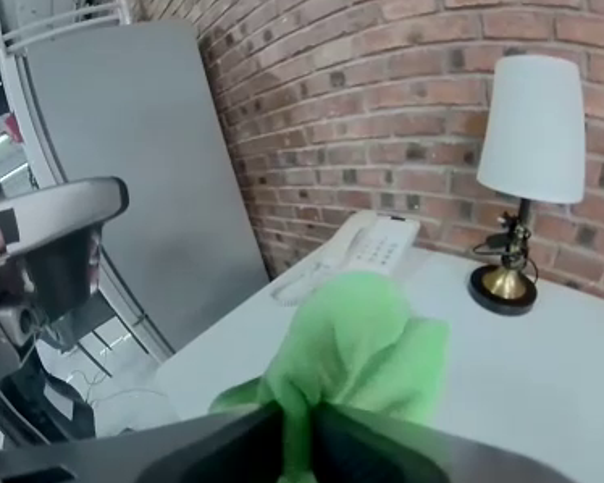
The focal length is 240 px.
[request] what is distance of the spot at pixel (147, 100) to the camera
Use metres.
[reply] Roughly 0.595 m.
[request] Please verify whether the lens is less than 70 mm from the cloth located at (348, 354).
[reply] Nope.
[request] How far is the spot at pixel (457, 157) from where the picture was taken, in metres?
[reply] Its depth is about 0.432 m.
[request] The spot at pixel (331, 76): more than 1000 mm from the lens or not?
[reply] Nope.
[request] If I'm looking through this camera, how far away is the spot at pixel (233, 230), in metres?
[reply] 0.883 m or so.
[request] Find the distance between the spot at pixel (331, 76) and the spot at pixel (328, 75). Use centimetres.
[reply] That's roughly 1.0 cm.
